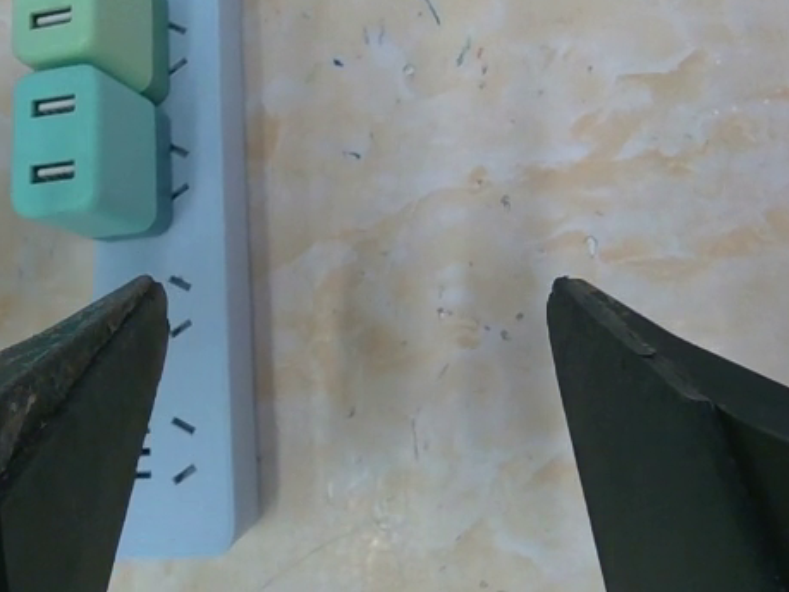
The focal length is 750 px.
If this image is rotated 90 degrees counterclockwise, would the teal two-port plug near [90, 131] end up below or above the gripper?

below

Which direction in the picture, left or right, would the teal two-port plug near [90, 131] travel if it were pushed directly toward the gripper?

right

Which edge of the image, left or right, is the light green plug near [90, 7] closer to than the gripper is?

left

